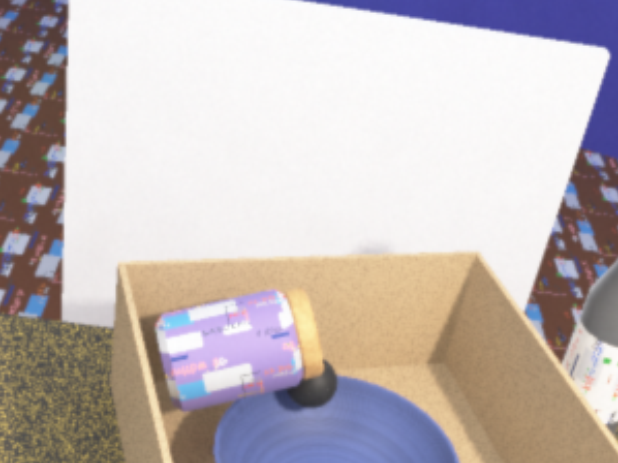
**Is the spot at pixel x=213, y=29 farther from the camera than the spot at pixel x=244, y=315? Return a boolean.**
True

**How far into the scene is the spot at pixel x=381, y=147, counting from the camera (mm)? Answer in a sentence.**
I'd estimate 1199 mm.

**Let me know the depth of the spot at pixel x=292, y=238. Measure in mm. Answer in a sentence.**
Its depth is about 1266 mm.

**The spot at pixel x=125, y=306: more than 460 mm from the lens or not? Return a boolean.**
True

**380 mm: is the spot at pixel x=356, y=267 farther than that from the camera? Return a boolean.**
True

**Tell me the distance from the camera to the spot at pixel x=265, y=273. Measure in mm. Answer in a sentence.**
I'd say 804 mm.

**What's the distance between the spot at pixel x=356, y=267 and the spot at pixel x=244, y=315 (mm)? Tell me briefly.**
About 143 mm.

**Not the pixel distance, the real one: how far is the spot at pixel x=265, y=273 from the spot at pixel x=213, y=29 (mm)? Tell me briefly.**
Approximately 416 mm.

